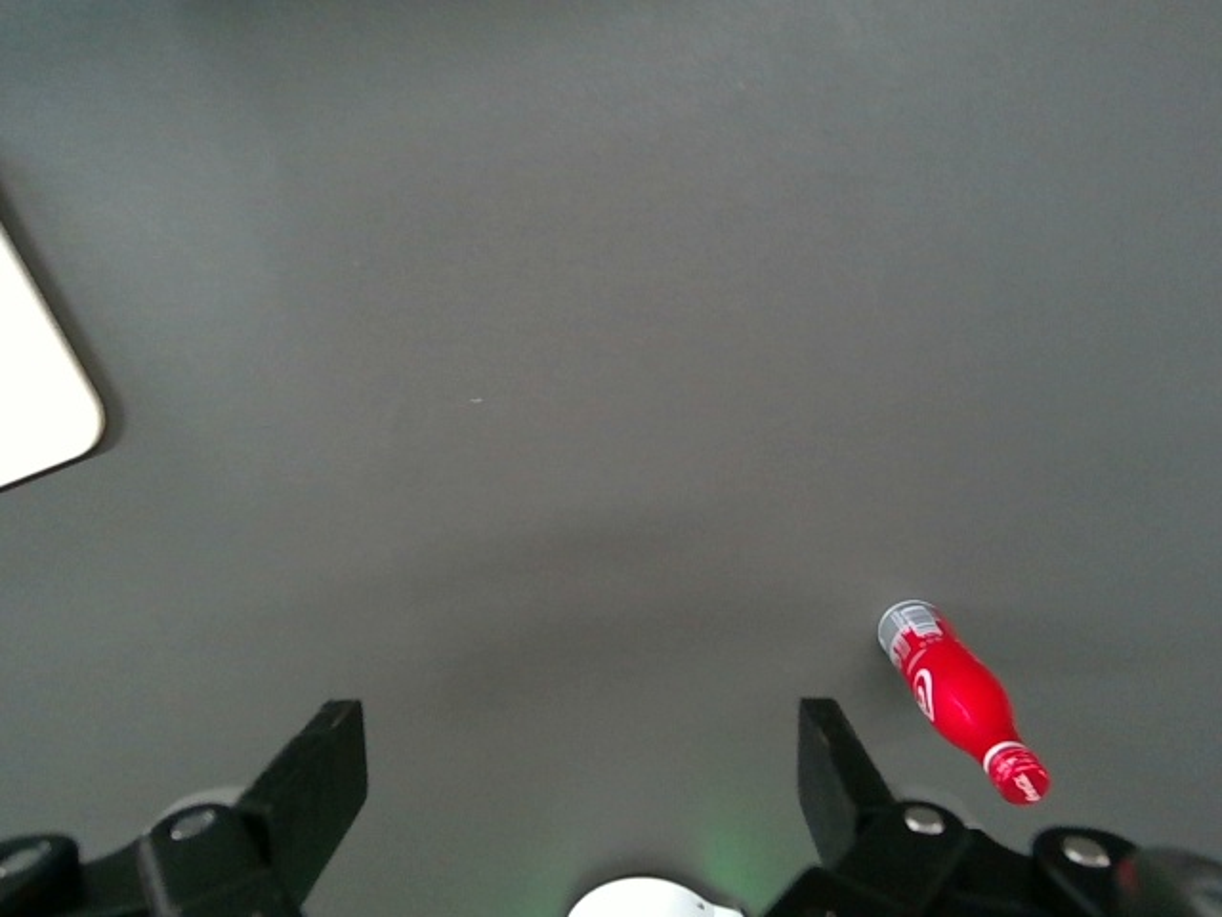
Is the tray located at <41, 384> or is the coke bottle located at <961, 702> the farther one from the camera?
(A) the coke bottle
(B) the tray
(B) the tray
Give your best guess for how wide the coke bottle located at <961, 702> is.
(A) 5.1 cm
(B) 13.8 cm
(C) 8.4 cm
(A) 5.1 cm
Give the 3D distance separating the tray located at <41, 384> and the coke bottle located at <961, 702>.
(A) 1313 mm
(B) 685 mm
(B) 685 mm
